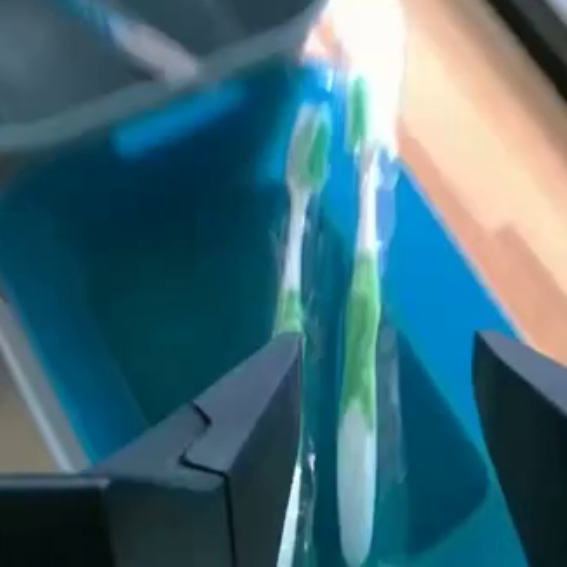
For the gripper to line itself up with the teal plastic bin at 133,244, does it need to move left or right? Left
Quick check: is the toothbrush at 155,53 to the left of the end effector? Yes
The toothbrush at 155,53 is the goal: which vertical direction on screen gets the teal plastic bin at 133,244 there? Up
